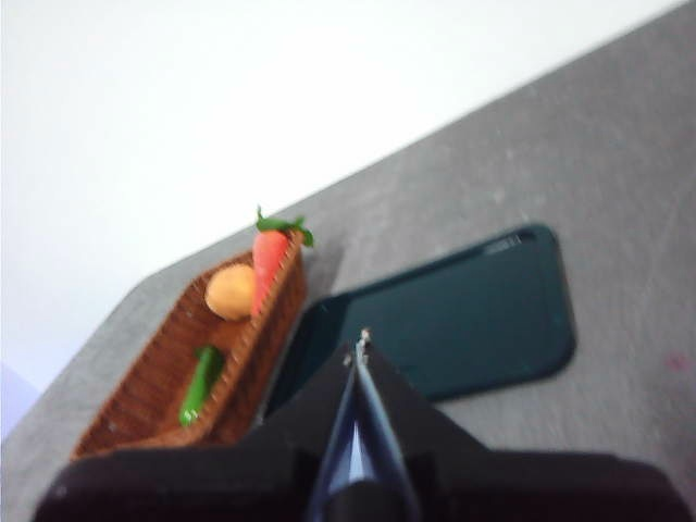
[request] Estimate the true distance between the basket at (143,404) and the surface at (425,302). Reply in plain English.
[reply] Looks like 0.324 m.
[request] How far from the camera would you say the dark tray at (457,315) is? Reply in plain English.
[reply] It's roughly 0.394 m from the lens.
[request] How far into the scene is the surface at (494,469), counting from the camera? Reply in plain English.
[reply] It's roughly 0.055 m from the lens.
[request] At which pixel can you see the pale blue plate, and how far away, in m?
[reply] I don't see any pale blue plate in this image.
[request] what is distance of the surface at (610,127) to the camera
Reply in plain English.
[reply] Roughly 0.480 m.
